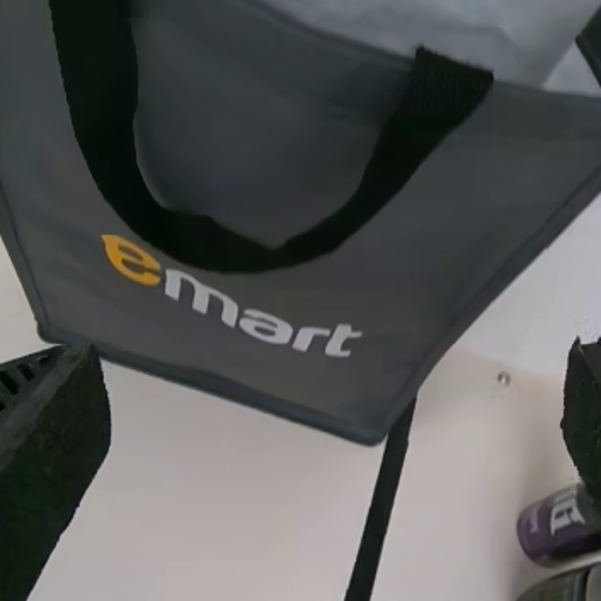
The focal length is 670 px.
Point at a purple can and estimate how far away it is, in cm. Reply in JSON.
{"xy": [559, 528], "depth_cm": 51.6}
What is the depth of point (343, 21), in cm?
36.5
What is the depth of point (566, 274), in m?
0.532
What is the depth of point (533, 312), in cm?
58.3
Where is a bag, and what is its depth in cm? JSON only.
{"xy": [271, 210], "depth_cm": 29.2}
